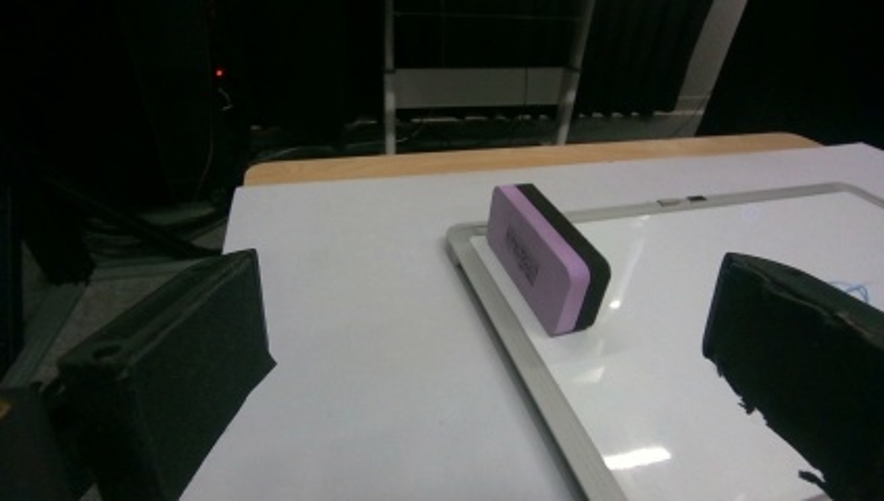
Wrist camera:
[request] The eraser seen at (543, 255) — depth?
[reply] 0.271 meters
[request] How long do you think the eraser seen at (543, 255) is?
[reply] 0.110 meters
